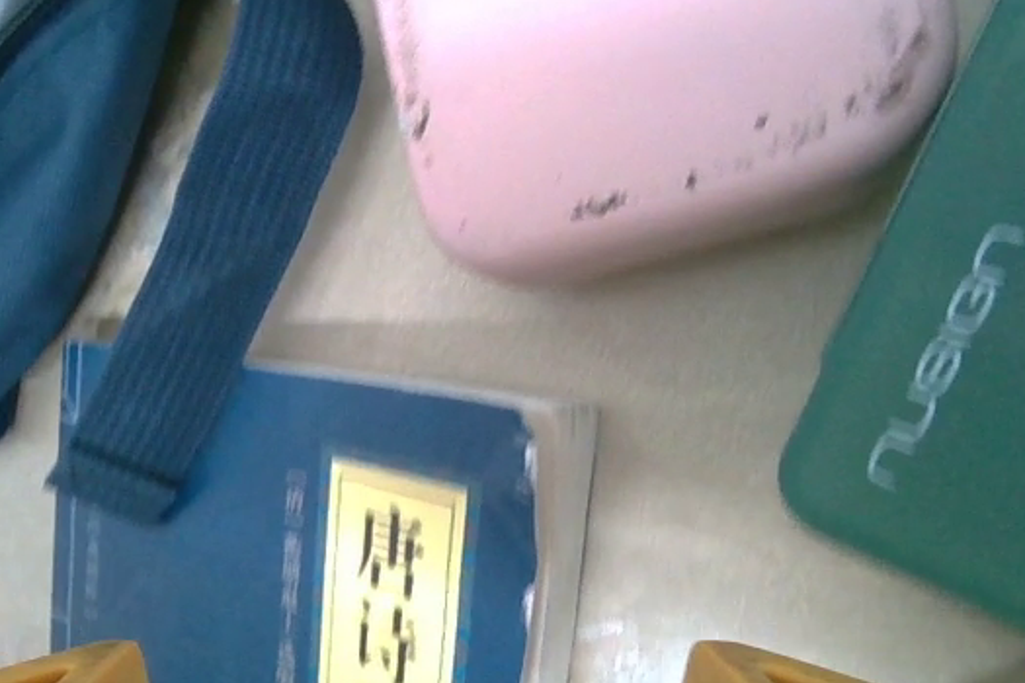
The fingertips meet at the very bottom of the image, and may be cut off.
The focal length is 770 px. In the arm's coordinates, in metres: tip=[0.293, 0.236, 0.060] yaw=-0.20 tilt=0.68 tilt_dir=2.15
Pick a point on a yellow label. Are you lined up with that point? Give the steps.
Yellow label: at (391, 670)
Spot straight below the gripper: (528, 606)
Gap right in the picture ≈ -0.026 m
Gap up in the picture ≈ -0.016 m
Picture right, in the arm's axes = (cos(yaw), sin(yaw)) = (cos(-0.20), sin(-0.20)) = (0.980, -0.199)
Picture up, in the arm's axes = (-sin(yaw), cos(yaw)) = (0.199, 0.980)
Move = gap right · picture right + gap up · picture up = -0.026 · (0.980, -0.199) + (-0.016) · (0.199, 0.980) = (-0.029, -0.011) m
New position = tip + move = (0.293, 0.236) + (-0.029, -0.011) = (0.264, 0.225) m
Distance to move = √((-0.029)² + (-0.011)²) = 0.031 m
Lined up (within 0.02 m)? 0.031 ≥ 0.02, so no
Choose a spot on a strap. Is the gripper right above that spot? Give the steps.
Strap: at (221, 231)
Spot straight below the gripper: (528, 606)
Gap right in the picture ≈ -0.063 m
Gap up in the picture ≈ 0.067 m
Picture right, in the arm's axes = (cos(yaw), sin(yaw)) = (cos(-0.20), sin(-0.20)) = (0.980, -0.199)
Picture up, in the arm's axes = (-sin(yaw), cos(yaw)) = (0.199, 0.980)
Move = gap right · picture right + gap up · picture up = -0.063 · (0.980, -0.199) + 0.067 · (0.199, 0.980) = (-0.048, 0.078) m
New position = tip + move = (0.293, 0.236) + (-0.048, 0.078) = (0.245, 0.314) m
Distance to move = √((-0.048)² + 0.078²) = 0.092 m
Lined up (within 0.02 m)? 0.092 ≥ 0.02, so no
